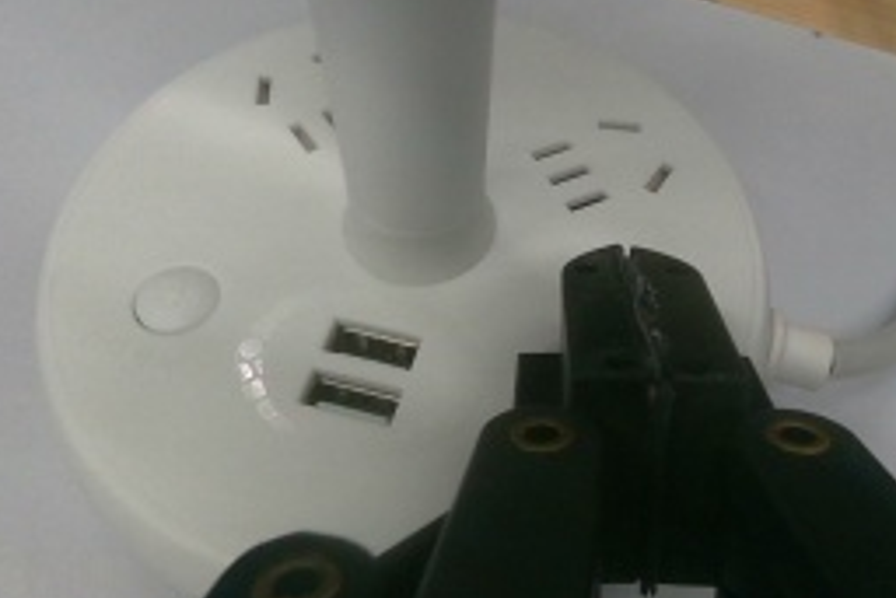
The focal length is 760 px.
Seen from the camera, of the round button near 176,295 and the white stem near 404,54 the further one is the round button.
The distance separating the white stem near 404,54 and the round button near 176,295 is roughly 6 cm.
